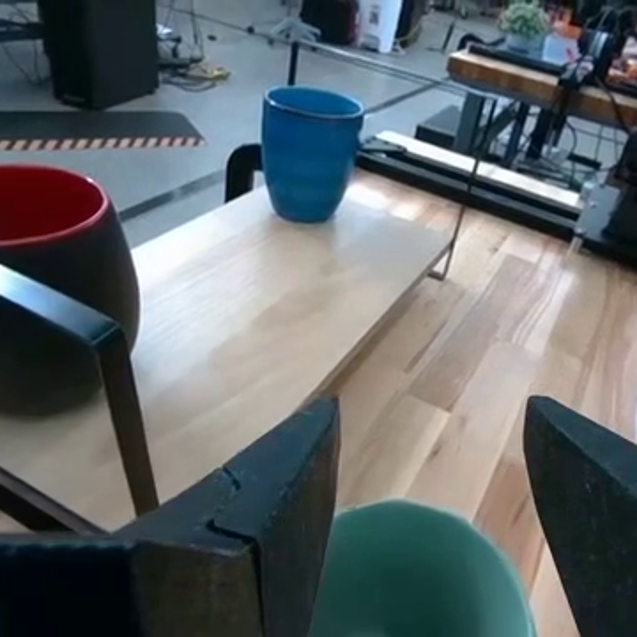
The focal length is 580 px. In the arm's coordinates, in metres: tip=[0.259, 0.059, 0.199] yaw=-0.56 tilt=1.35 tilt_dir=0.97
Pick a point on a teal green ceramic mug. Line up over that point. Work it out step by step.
Teal green ceramic mug: pixel (416, 575)
Spot straight below the gripper: below the image
Gap right in the image ≈ 0.026 m
Gap up in the image ≈ 0.061 m
Image right, in the arm's axes = (cos(yaw), sin(yaw)) = (cos(-0.56), sin(-0.56)) = (0.847, -0.531)
Image up, in the arm's axes = (-sin(yaw), cos(yaw)) = (0.531, 0.847)
Move = gap right * image right + gap up * image up = 0.026 * (0.847, -0.531) + 0.061 * (0.531, 0.847) = (0.054, 0.038) m
New position = tip + move = (0.259, 0.059) + (0.054, 0.038) = (0.313, 0.097) m
Length of the move = sqrt(0.054^2 + 0.038^2) = 0.066 m
Lined up to begin with (within 0.02 m)? 0.066 >= 0.02, so no
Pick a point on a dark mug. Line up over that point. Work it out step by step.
Dark mug: pixel (27, 213)
Spot straight below the gripper: below the image
Gap right in the image ≈ -0.191 m
Gap up in the image ≈ 0.201 m
Image right, in the arm's axes = (cos(yaw), sin(yaw)) = (cos(-0.56), sin(-0.56)) = (0.847, -0.531)
Image up, in the arm's axes = (-sin(yaw), cos(yaw)) = (0.531, 0.847)
Move = gap right * image right + gap up * image up = -0.191 * (0.847, -0.531) + 0.201 * (0.531, 0.847) = (-0.055, 0.272) m
New position = tip + move = (0.259, 0.059) + (-0.055, 0.272) = (0.204, 0.331) m
Length of the move = sqrt((-0.055)^2 + 0.272^2) = 0.278 m
Lined up to begin with (within 0.02 m)? 0.278 >= 0.02, so no
